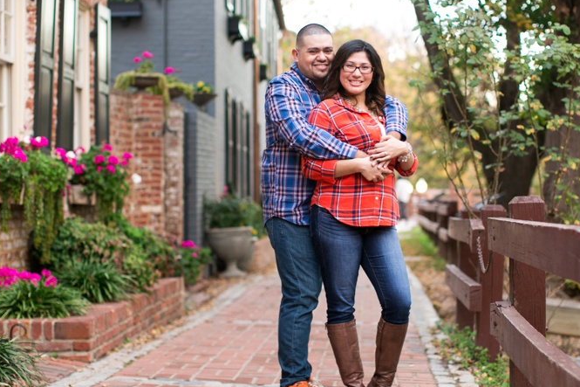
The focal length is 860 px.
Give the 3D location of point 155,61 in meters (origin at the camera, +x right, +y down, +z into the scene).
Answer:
(-2.10, -2.06, 13.43)

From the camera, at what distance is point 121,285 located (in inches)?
277

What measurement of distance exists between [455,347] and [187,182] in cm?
641

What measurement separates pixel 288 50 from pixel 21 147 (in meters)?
28.7

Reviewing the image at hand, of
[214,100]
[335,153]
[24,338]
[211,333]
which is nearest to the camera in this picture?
[335,153]

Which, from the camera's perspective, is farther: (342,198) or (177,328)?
(177,328)

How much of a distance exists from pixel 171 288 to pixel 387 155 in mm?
4621

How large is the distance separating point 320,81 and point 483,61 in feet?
7.91

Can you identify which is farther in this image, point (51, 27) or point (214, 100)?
point (214, 100)

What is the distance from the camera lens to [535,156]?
10237 mm

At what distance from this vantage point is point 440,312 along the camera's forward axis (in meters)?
9.01

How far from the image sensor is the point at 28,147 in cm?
692

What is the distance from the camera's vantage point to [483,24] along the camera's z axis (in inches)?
270

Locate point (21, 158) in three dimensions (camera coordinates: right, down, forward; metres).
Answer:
(-1.97, -0.26, 6.40)

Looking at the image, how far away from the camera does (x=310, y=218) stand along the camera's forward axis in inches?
170

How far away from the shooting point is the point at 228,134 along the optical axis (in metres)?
15.7

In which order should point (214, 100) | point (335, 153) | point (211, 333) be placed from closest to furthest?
point (335, 153)
point (211, 333)
point (214, 100)

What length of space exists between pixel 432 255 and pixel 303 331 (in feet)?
43.1

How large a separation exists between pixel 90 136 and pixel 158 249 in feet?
5.00

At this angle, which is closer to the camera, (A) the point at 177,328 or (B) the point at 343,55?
(B) the point at 343,55

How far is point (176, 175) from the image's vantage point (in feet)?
36.9

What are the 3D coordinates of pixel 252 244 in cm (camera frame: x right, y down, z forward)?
(-57, 78, 1325)

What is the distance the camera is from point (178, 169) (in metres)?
11.2
